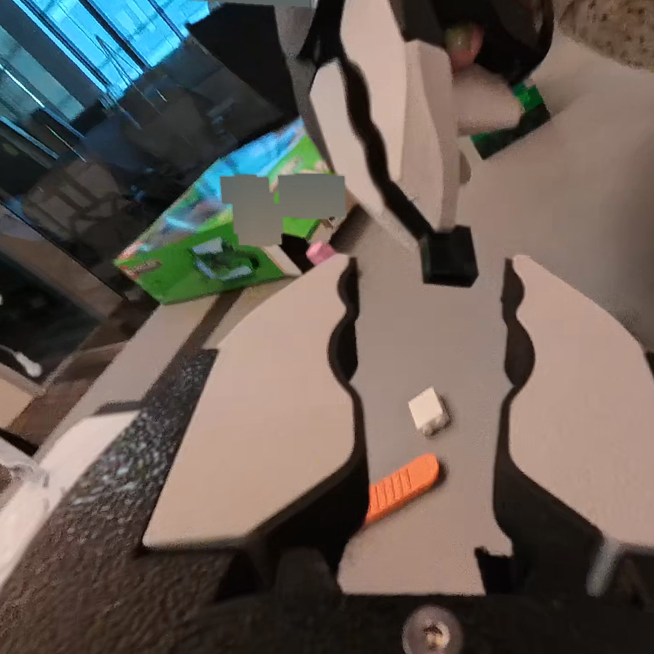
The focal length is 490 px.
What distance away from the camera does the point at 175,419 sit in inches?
3.39

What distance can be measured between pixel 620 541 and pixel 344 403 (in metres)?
0.04

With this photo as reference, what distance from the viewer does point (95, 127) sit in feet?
13.68

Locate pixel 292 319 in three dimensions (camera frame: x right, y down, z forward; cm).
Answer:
(-0.6, -0.2, 10.5)

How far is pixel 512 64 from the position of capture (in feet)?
0.54

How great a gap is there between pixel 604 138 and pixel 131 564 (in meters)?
0.37

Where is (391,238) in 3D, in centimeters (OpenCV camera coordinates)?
(6.0, -7.9, 41.7)

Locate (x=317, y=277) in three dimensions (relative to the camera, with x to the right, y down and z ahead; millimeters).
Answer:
(-1, -12, 117)

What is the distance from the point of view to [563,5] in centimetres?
19.5

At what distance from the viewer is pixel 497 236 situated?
12.55 inches

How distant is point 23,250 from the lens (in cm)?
375.3

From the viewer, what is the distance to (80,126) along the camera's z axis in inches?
170.96

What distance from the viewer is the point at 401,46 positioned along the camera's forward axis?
0.14 metres

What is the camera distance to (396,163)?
147mm
